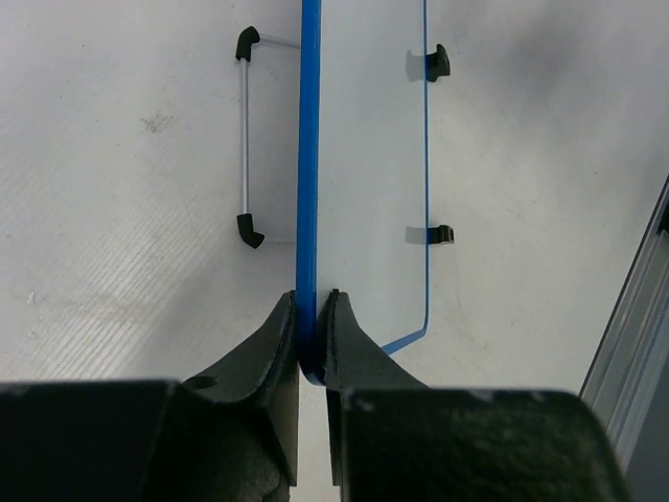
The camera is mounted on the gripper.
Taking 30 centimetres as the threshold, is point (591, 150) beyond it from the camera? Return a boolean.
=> true
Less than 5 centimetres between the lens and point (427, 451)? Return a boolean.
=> true
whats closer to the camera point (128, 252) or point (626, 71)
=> point (128, 252)
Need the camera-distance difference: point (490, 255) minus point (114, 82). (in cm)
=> 9.9 centimetres
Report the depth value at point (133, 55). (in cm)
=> 27.6 centimetres
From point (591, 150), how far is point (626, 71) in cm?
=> 11.9 centimetres
